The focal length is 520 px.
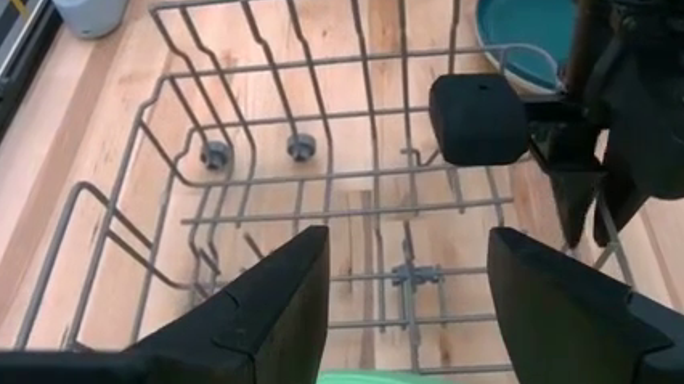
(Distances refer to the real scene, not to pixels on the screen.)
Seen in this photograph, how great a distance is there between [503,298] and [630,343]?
1.49 inches

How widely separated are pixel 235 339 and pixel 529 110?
0.765 ft

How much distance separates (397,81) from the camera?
0.53 meters

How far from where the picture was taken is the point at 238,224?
450mm

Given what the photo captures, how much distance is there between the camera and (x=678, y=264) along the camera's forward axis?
39.7 centimetres

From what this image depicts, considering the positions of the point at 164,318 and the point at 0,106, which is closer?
the point at 164,318

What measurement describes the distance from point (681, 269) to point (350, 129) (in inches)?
11.91

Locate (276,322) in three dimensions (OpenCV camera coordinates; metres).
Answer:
(-0.008, 0.016, 0.067)

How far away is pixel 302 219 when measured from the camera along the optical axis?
450 millimetres

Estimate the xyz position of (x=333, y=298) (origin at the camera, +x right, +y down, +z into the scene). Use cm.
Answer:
(-0.6, 8.2, 40.9)

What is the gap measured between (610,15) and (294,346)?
0.22m

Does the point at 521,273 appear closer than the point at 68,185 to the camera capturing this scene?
Yes

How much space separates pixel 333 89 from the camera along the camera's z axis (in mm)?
529

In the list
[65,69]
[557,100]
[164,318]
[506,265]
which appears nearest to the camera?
[506,265]

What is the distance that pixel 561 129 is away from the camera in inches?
10.21

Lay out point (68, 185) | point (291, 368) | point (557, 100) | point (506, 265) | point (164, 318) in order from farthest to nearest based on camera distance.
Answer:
point (68, 185) → point (164, 318) → point (557, 100) → point (506, 265) → point (291, 368)

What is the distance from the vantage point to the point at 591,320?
0.223 ft

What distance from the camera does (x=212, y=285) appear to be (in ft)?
1.39

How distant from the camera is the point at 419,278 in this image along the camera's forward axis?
1.341 ft

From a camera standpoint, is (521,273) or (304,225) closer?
(521,273)

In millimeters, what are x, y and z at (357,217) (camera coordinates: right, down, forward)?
(13, 21, 446)

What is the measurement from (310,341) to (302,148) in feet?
1.32

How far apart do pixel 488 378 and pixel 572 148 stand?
0.607 feet
